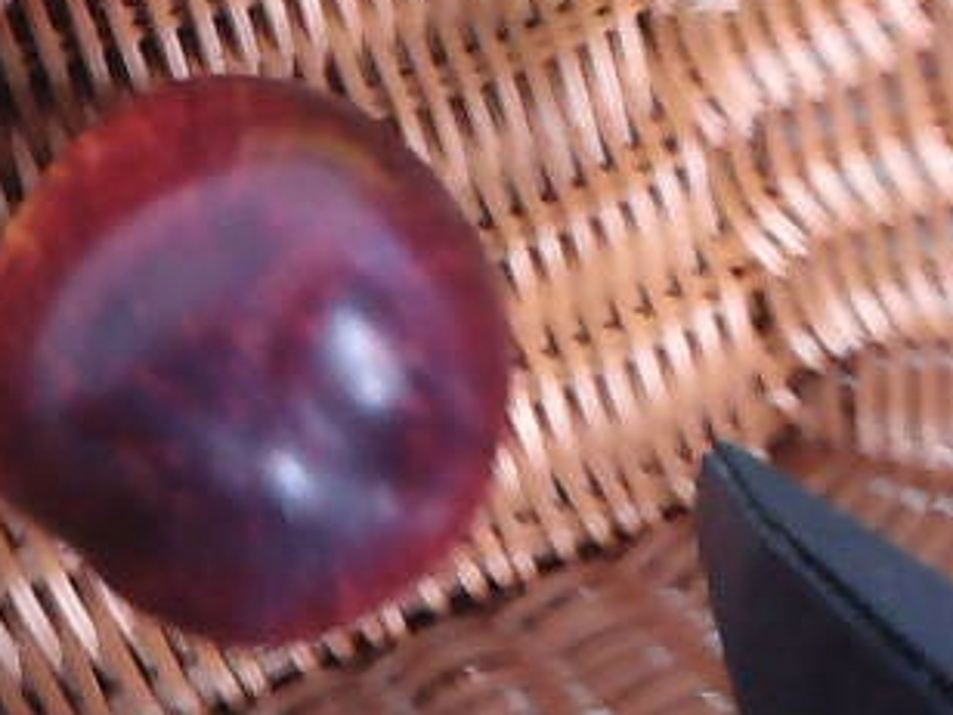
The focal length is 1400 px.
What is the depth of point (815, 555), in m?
0.099
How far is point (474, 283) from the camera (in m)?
0.148
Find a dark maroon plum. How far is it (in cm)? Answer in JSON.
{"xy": [242, 338], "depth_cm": 13.7}
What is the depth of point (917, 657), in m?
0.086
